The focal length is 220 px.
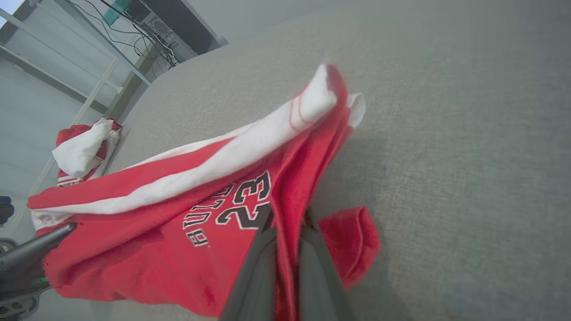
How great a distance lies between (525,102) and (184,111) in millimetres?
354

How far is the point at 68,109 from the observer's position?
5.575ft

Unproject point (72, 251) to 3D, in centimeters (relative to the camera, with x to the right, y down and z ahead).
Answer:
(-17.5, 5.9, 17.6)

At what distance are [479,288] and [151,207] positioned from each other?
19.3 cm

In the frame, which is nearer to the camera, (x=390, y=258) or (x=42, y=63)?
(x=390, y=258)

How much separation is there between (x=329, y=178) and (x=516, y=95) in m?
0.112

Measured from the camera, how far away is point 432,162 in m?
0.120

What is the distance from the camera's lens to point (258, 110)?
22.7 cm

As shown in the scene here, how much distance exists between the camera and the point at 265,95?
23.4 centimetres

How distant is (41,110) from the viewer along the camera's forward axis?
1.566 meters

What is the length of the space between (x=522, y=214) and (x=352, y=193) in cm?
7.7

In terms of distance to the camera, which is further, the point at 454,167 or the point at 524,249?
the point at 454,167

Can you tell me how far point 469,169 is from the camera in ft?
0.362

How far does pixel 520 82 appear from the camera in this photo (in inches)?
4.56

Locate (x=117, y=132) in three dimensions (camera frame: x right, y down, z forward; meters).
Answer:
(-0.340, -0.096, 0.441)

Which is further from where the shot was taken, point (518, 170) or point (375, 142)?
point (375, 142)

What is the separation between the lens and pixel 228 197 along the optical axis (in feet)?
0.424
